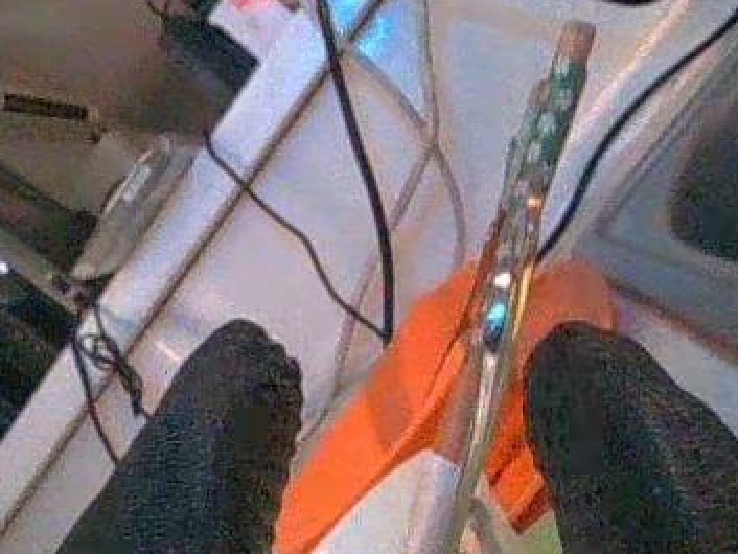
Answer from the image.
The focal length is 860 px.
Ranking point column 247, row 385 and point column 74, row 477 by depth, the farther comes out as point column 74, row 477.
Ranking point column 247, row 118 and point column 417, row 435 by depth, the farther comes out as point column 247, row 118.
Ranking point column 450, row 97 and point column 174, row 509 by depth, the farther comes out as point column 450, row 97.
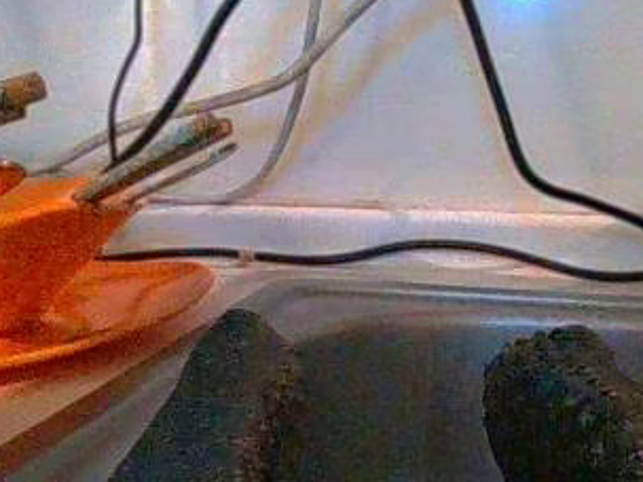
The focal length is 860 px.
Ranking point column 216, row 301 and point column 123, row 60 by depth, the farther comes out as point column 123, row 60.
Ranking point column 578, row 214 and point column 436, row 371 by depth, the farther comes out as point column 578, row 214.
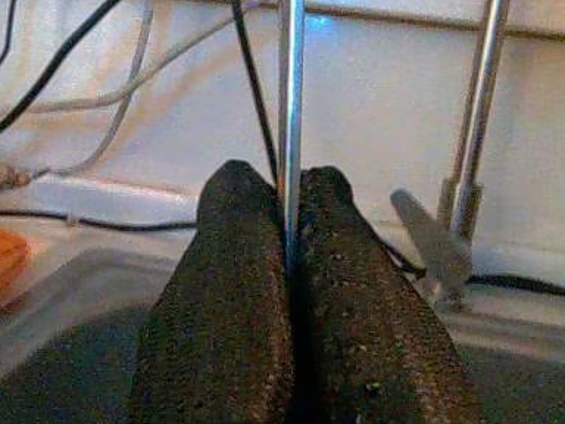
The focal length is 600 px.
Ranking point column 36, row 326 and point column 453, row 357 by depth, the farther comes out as point column 36, row 326.
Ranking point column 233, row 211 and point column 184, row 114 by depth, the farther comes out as point column 184, row 114.
